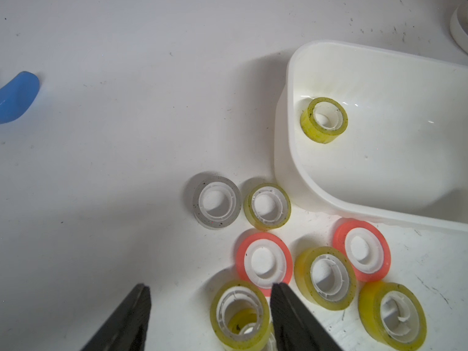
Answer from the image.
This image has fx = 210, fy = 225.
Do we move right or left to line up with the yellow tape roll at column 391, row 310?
right

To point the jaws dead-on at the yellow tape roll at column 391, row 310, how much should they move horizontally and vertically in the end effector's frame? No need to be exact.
right 0.17 meters / down 0.11 meters

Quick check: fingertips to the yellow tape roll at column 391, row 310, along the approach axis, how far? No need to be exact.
0.06 meters

